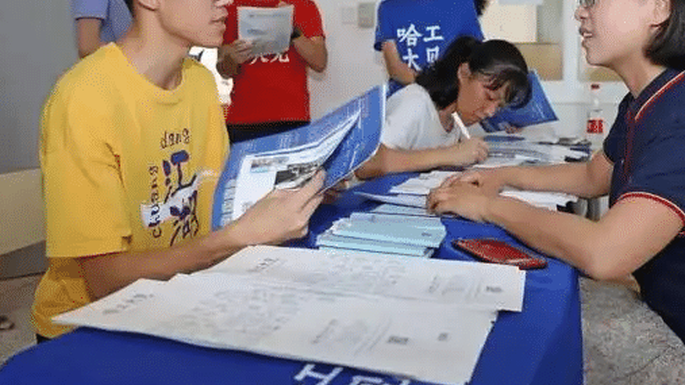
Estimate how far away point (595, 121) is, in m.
3.242
